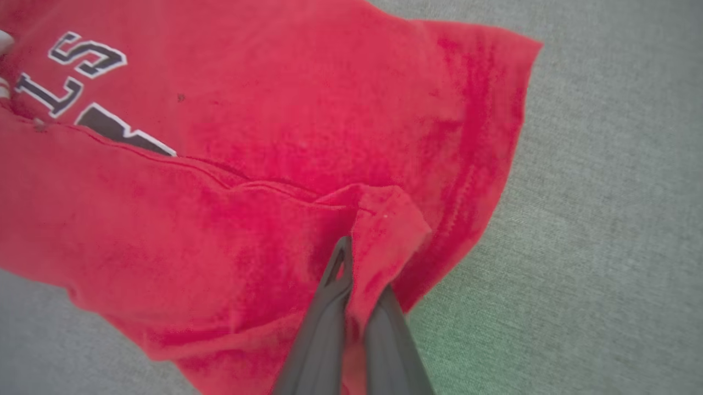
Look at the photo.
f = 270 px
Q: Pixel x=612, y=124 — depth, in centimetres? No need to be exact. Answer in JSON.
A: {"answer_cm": 13}
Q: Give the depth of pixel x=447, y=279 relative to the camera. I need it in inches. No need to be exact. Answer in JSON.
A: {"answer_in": 5}
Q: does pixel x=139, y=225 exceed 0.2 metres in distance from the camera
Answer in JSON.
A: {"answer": false}
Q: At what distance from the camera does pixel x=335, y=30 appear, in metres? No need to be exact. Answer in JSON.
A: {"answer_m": 0.14}
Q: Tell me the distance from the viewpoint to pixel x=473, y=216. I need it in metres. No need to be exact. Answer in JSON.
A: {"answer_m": 0.12}
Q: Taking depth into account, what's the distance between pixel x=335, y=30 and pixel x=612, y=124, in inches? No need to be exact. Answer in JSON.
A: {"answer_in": 6}
